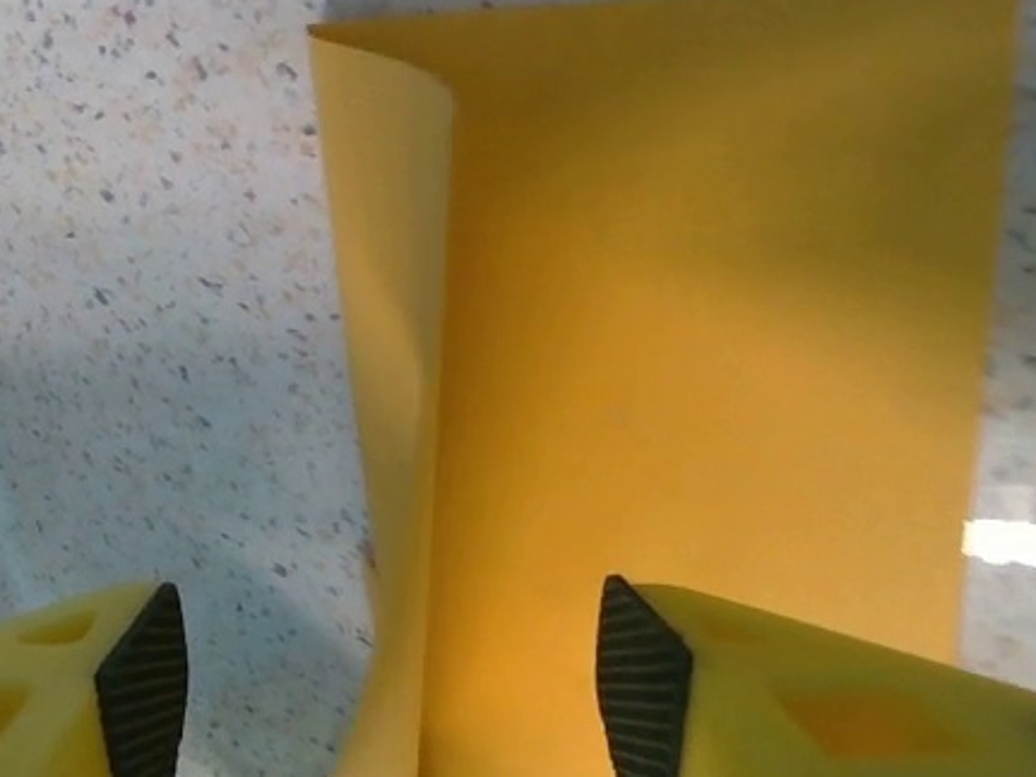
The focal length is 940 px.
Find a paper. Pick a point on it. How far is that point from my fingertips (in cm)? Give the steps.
Where the fingertips would meet: at (392, 629), depth: about 9.3 cm
Paper: at (707, 232), depth: about 12.1 cm
Ahead = object depth - fingertip depth = 12.1 - 9.3 = 2.8 cm
Right of the fingertips: about 4.1 cm
Down from the fingertips: about -4.1 cm
Distance = sqrt(ahead^2 + right^2 + down^2) = sqrt(2.8^2 + 4.1^2 + (-4.1)^2) = 6.4 cm
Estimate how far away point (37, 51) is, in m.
0.205
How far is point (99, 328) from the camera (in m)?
0.224
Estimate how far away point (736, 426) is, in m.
0.127
